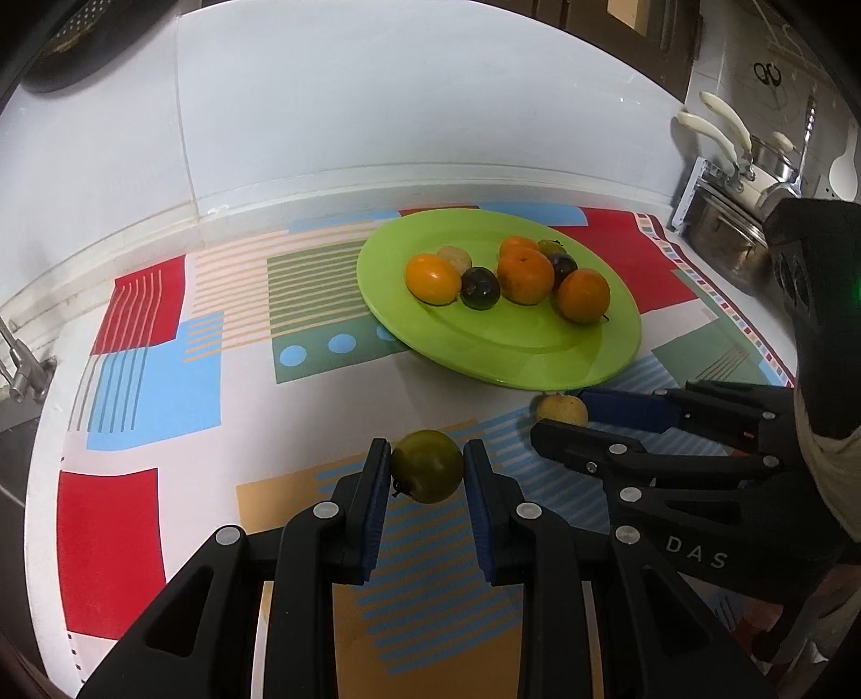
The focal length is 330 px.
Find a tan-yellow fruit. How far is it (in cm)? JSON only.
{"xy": [562, 408], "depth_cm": 15.3}
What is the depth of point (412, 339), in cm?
17.9
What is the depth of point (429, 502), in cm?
11.6
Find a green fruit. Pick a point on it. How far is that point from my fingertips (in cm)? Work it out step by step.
Where the fingertips would meet: at (425, 450), depth ≈ 13.1 cm
Green fruit: at (427, 465), depth ≈ 11.2 cm
Ahead = object depth - fingertip depth = 11.2 - 13.1 = -1.9 cm
Right of the fingertips ≈ 0.1 cm
Down from the fingertips ≈ 0.0 cm
Straight-line distance = sqrt(ahead^2 + right^2 + down^2) = sqrt((-1.9)^2 + 0.1^2 + 0.0^2) = 1.9 cm
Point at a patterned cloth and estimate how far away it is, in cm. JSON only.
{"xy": [160, 376], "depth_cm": 16.6}
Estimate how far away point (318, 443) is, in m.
0.154
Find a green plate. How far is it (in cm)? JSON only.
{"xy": [538, 365], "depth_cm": 18.2}
